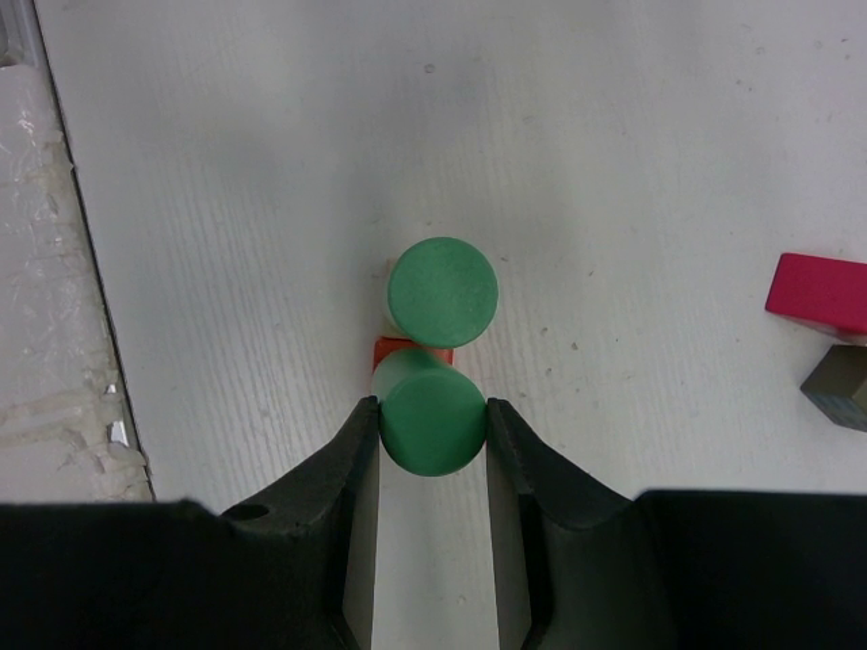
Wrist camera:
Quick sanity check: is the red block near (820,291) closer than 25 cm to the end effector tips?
Yes

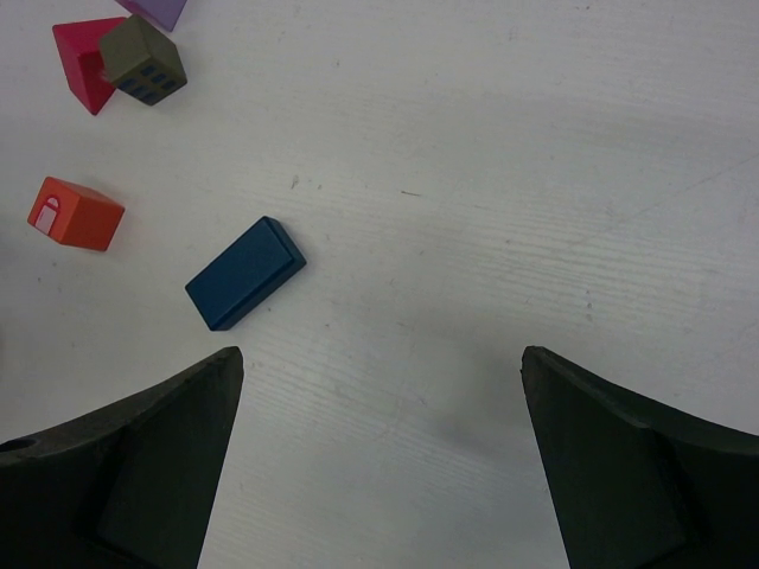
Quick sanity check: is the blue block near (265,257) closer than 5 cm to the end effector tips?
No

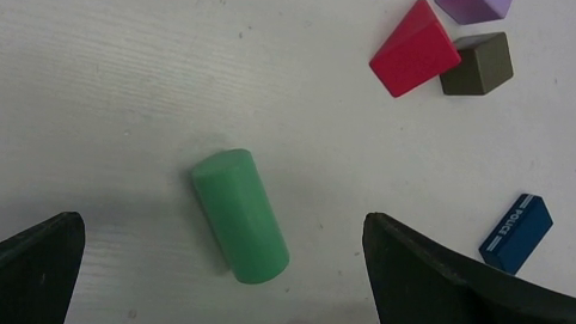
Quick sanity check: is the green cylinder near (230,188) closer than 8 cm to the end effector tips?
Yes

